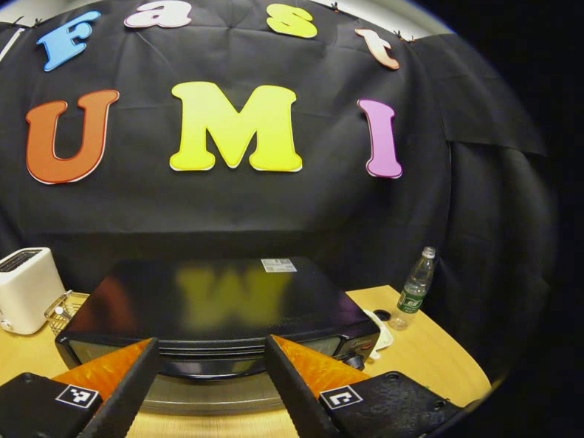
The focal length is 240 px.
1. What is the depth value of point [175, 121]?
Roughly 459 mm.
2. Between point [302, 355] and point [118, 94], what's closest to the camera?
The nearer one is point [302, 355].
3. Tell me the distance from the viewpoint to point [167, 317].
Maybe 166 mm.
4. Depth estimate for point [121, 255], please.
Looks like 441 mm.
5. In the actual world, point [121, 255] is how far from point [175, 121]?
About 392 mm, straight-line.
6. What depth does the camera see point [257, 196] at?
It's roughly 543 mm from the lens.
7. what is distance between point [302, 355] and point [118, 94]
Around 672 mm, point to point.
8. How far away from the viewer does point [135, 132] sit?
Approximately 425 mm.
